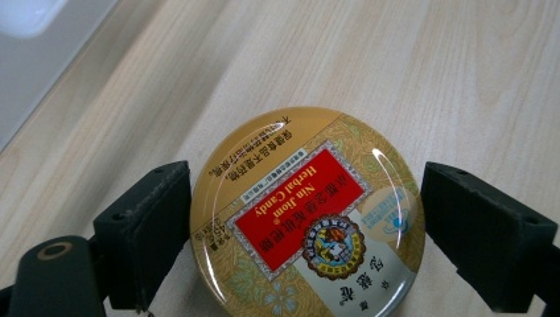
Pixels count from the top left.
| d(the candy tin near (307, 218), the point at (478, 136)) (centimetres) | 8.7 |
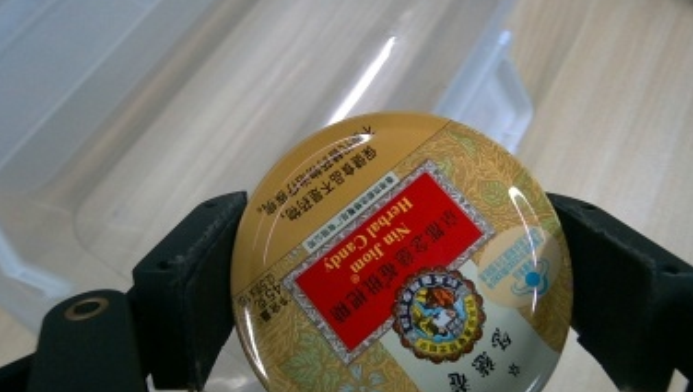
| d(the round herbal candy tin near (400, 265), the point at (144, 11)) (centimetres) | 32.3 |
